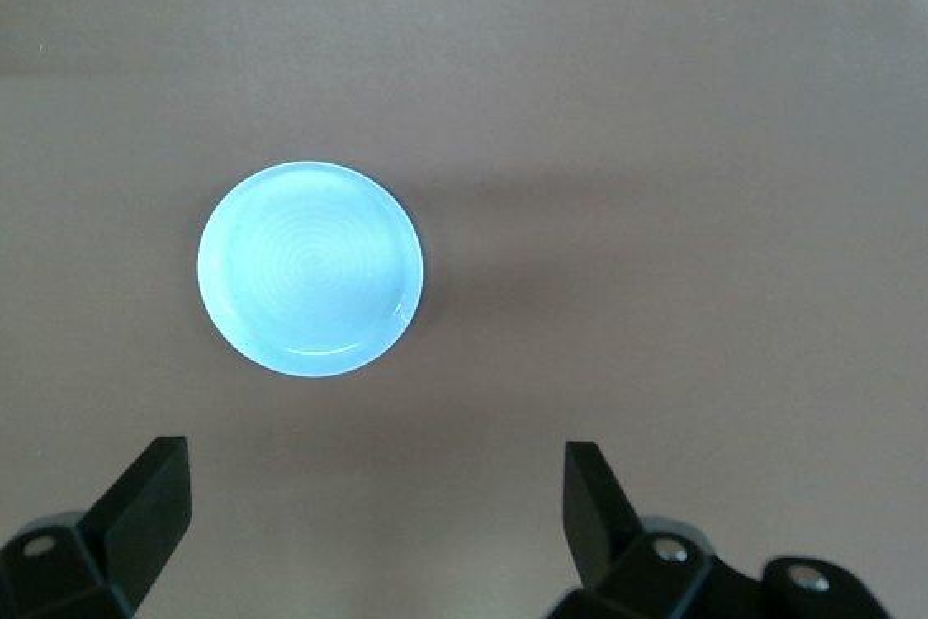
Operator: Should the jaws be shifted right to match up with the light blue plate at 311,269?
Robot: No.
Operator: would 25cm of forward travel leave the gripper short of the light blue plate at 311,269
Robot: Yes.
